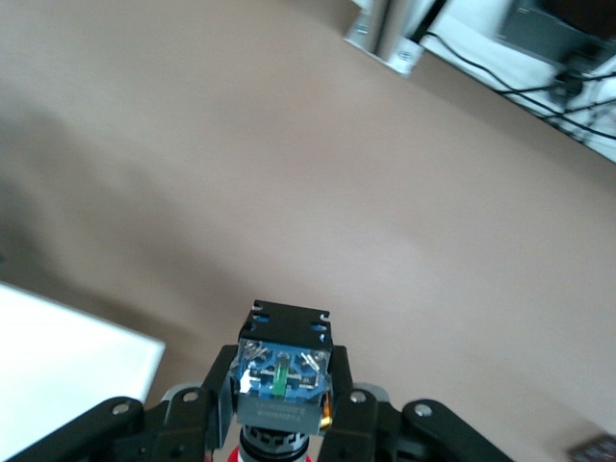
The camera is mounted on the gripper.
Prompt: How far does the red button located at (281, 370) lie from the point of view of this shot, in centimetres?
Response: 13.6 cm

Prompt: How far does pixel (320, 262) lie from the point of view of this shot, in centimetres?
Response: 41.1 cm

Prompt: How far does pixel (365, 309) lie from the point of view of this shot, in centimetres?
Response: 40.6 cm

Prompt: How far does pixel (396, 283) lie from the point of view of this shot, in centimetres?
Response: 40.8 cm

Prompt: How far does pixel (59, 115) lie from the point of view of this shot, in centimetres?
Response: 43.2 cm

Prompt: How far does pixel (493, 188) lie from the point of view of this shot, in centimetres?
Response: 41.7 cm

